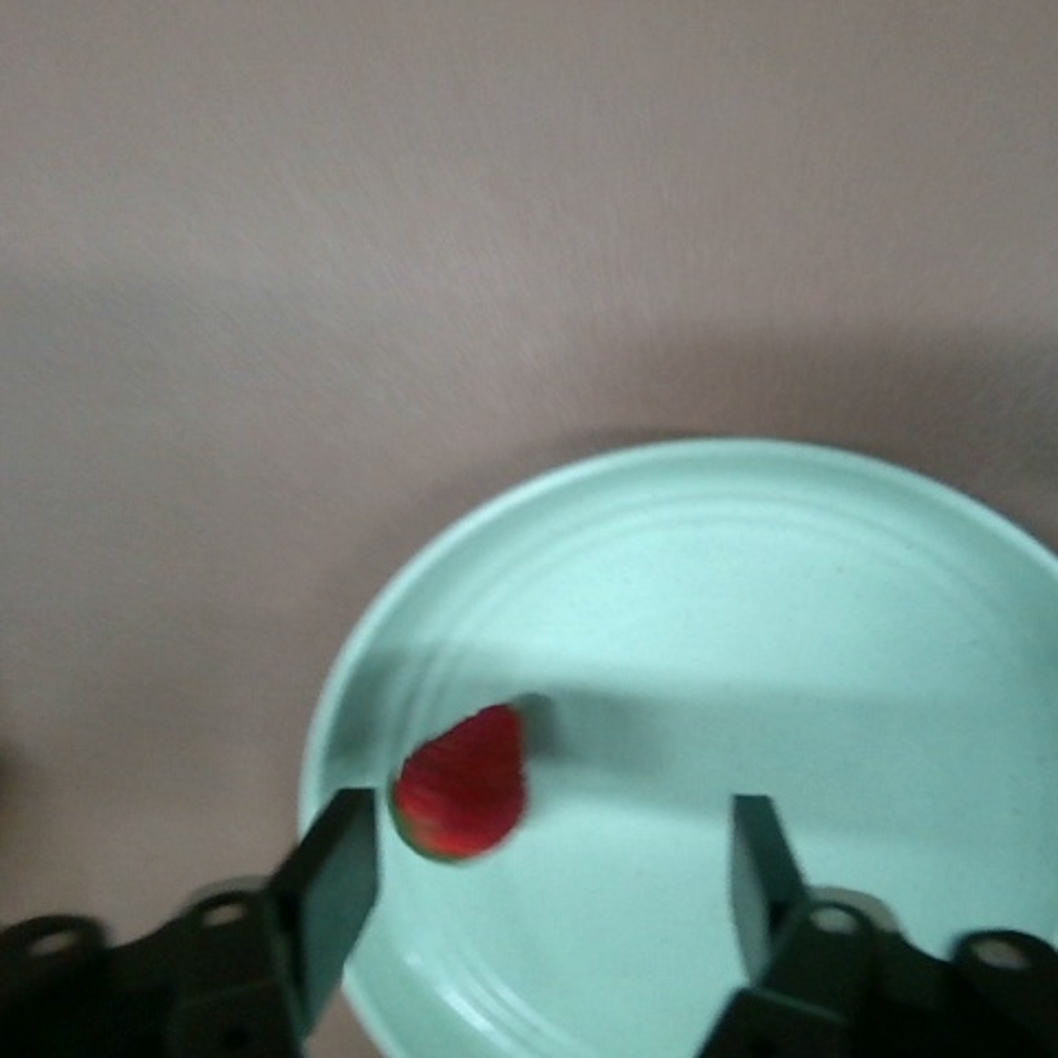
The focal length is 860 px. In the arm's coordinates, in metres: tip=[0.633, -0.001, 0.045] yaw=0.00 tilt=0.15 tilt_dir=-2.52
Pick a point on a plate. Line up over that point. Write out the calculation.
Plate: at (807, 627)
Going straight down, the gripper lands at: (590, 751)
Offset right in the image ~ 0.053 m
Offset up in the image ~ 0.034 m
Image right, in the arm's axes = (cos(yaw), sin(yaw)) = (cos(0.00), sin(0.00)) = (1.000, 0.000)
Image up, in the arm's axes = (-sin(yaw), cos(yaw)) = (0.000, 1.000)
Move = offset right * image right + offset up * image up = 0.053 * (1.000, 0.000) + 0.034 * (0.000, 1.000) = (0.053, 0.034) m
Goal = tip + move = (0.633, -0.001) + (0.053, 0.034) = (0.686, 0.033) m
Length of the move = sqrt(0.053**2 + 0.034**2) = 0.063 m
Lined up already (within 0.02 m)? 0.063 >= 0.02, so no
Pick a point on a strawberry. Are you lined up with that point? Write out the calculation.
Strawberry: at (459, 787)
Going straight down, the gripper lands at: (590, 751)
Offset right in the image ~ -0.022 m
Offset up in the image ~ 0.007 m, after correcting for the viewing angle (in raw pixels, the point is below the landing spot)
Image right, in the arm's axes = (cos(yaw), sin(yaw)) = (cos(0.00), sin(0.00)) = (1.000, 0.000)
Image up, in the arm's axes = (-sin(yaw), cos(yaw)) = (0.000, 1.000)
Move = offset right * image right + offset up * image up = -0.022 * (1.000, 0.000) + 0.007 * (0.000, 1.000) = (-0.022, 0.007) m
Goal = tip + move = (0.633, -0.001) + (-0.022, 0.007) = (0.611, 0.006) m
Length of the move = sqrt((-0.022)**2 + 0.007**2) = 0.023 m
Lined up (within 0.02 m)? 0.023 >= 0.02, so no
